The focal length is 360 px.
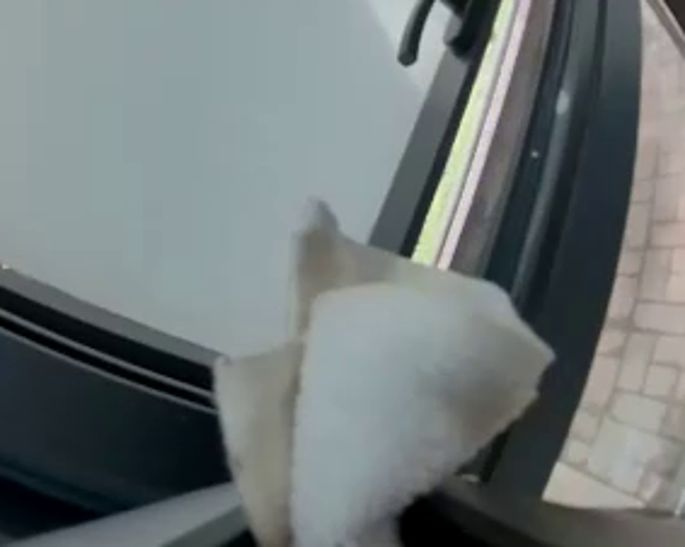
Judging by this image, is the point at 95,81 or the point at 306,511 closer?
the point at 306,511

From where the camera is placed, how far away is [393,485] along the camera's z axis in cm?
7.0

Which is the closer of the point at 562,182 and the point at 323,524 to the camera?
the point at 323,524

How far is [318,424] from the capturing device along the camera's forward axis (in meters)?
0.074

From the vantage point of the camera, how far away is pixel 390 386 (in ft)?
0.243

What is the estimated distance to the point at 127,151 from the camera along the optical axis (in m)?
0.197

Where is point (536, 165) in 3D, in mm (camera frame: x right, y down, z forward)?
(98, -55, 171)

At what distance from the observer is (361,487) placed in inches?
2.73

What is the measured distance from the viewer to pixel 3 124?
15.8cm

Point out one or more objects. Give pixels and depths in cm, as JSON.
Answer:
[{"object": "cloth", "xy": [369, 453], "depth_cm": 7.1}]

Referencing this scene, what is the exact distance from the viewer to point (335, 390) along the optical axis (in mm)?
75

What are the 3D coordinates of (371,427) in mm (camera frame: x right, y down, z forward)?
(6, 32, 72)

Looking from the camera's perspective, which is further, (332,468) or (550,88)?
(550,88)

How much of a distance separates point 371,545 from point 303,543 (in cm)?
1.5

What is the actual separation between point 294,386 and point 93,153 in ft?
0.655

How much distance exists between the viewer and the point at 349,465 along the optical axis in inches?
2.78

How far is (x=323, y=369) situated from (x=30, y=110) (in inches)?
9.11

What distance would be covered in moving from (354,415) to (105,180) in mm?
205
